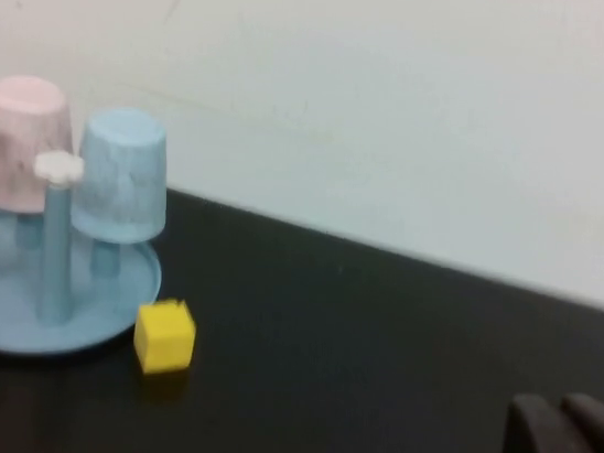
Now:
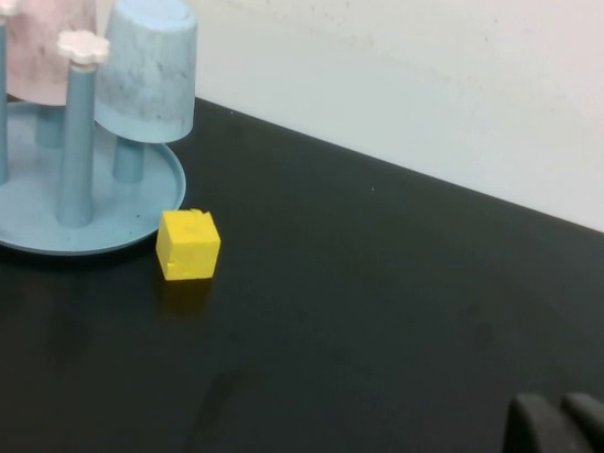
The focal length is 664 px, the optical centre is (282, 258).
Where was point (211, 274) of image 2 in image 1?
[187, 364]
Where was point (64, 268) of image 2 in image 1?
[45, 367]
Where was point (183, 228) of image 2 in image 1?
[158, 323]
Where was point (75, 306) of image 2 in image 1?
[56, 406]
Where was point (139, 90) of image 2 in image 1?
[113, 198]
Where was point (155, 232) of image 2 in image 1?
[133, 326]
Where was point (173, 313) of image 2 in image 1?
[150, 406]
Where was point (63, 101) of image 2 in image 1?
[41, 209]
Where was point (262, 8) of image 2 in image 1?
[228, 107]
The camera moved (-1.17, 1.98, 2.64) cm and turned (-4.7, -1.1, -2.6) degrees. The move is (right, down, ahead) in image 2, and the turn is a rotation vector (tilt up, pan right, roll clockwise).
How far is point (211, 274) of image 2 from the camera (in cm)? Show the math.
Match in image 1: (187, 364)
Lens distortion: small
Corrected for the turn = (187, 364) rotated by (4.7, 1.1, 2.6) degrees = (197, 304)
Shift in y = 304 - 274 = 30 px
Pixels from centre = 304 - 258 = 46 px
Depth = (focal length * move down - pixels from centre * move ahead) / shift = (664 * 1.98 - 46 * 2.64) / 30 = (1314.72 - 121.44) / 30 = 1193.28 / 30 = 39.8 cm
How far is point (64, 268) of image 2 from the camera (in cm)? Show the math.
Match in image 1: (45, 367)
Lens distortion: small
Corrected for the turn = (45, 367) rotated by (4.7, 1.1, 2.6) degrees = (58, 301)
Shift in y = 301 - 268 = 33 px
Pixels from centre = 301 - 258 = 43 px
Depth = (focal length * move down - pixels from centre * move ahead) / shift = (664 * 1.98 - 43 * 2.64) / 33 = (1314.72 - 113.52) / 33 = 1201.2 / 33 = 36.4 cm
